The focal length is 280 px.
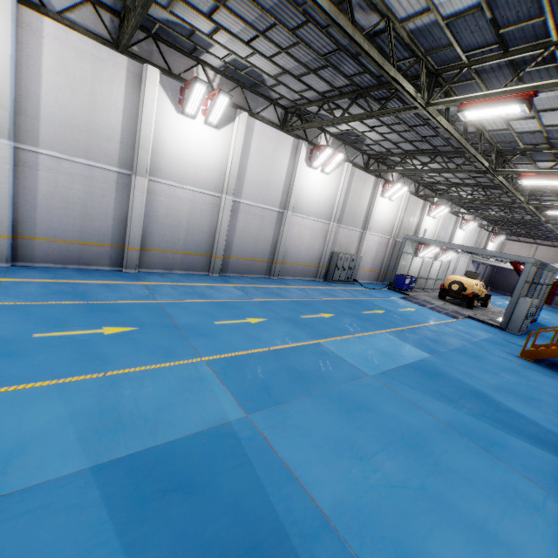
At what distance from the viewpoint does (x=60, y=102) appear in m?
9.39

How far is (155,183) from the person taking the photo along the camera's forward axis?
11.8m

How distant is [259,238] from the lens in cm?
1584

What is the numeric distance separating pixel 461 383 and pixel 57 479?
9733mm

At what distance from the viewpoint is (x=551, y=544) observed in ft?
13.0

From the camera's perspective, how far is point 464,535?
3.81m

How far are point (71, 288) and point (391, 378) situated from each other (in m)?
10.2

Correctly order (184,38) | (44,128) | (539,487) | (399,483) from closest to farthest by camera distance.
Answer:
(399,483) → (539,487) → (44,128) → (184,38)

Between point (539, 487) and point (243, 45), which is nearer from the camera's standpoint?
point (539, 487)

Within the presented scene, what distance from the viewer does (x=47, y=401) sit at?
4.47 m

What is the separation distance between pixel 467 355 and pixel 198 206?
13.2 meters

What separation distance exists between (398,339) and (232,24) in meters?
12.4

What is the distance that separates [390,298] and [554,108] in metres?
12.1

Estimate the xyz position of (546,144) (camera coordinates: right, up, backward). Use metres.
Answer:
(11.55, 5.82, -12.05)

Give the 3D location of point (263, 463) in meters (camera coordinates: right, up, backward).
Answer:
(-0.23, -2.79, -4.23)

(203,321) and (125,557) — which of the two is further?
(203,321)

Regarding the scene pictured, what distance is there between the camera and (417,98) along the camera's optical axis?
8.66 meters

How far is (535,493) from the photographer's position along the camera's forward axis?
4.82 m

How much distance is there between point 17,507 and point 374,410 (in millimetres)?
5878

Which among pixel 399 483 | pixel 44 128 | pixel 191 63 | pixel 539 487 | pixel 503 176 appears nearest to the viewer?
pixel 399 483

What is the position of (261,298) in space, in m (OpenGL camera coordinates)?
(-0.80, -0.88, -12.51)

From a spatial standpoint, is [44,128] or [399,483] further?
[44,128]

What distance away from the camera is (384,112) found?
1018cm
